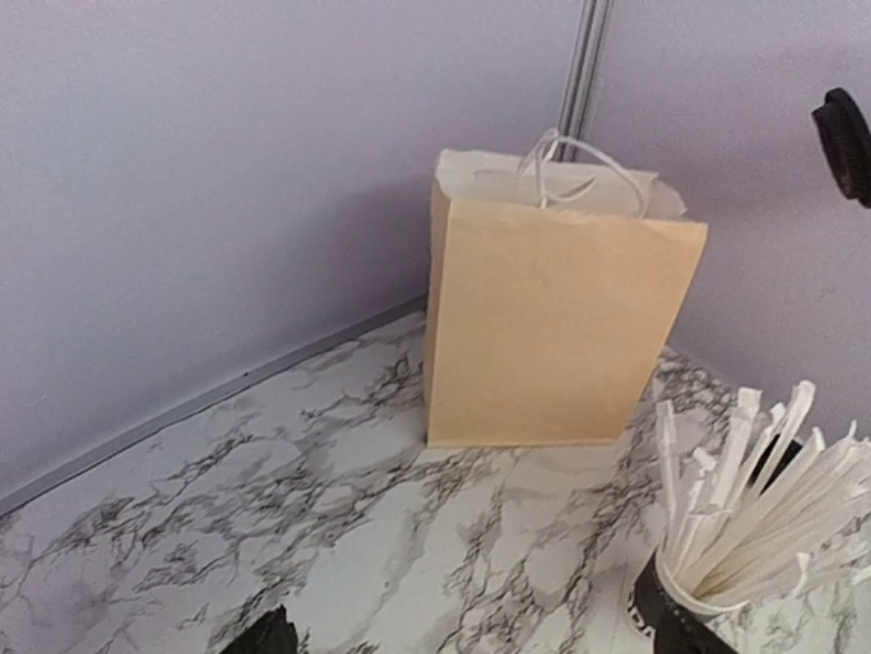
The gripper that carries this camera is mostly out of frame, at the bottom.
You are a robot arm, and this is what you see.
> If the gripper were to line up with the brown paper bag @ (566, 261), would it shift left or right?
Right
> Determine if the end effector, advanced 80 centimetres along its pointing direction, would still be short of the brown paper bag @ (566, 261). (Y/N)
N
